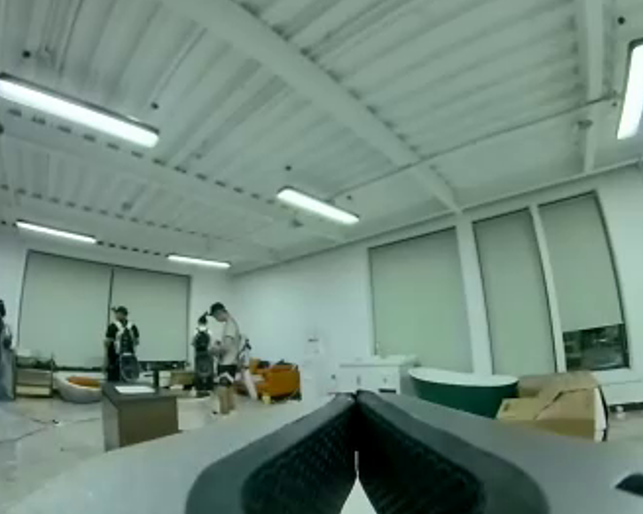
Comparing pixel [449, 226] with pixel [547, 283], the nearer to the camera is pixel [547, 283].
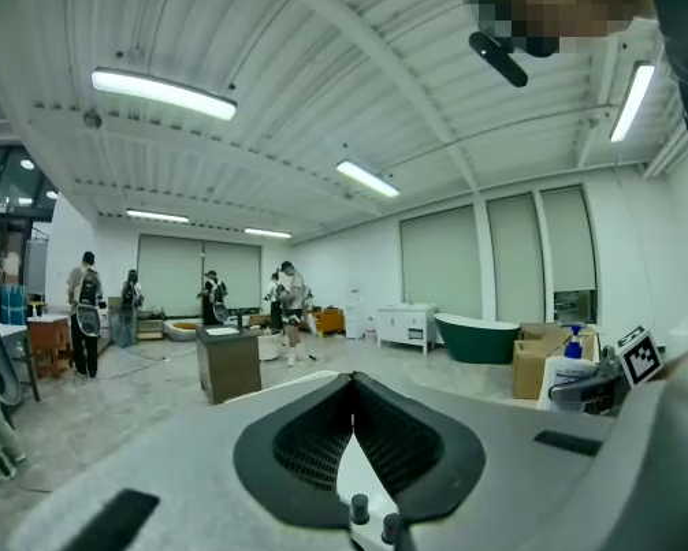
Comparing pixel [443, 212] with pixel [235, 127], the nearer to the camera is pixel [235, 127].
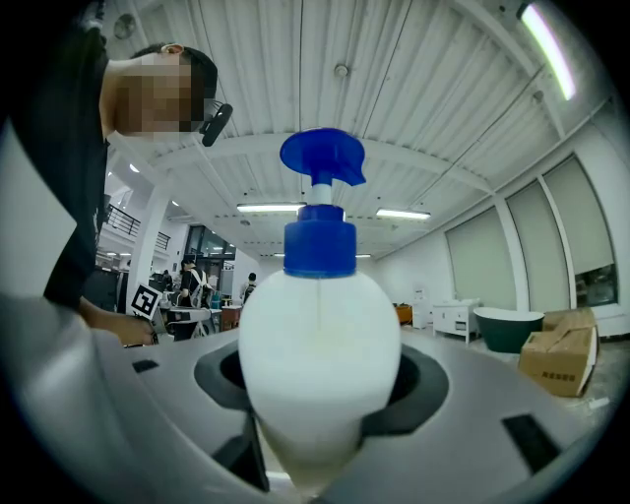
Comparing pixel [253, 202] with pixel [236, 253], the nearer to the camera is pixel [253, 202].
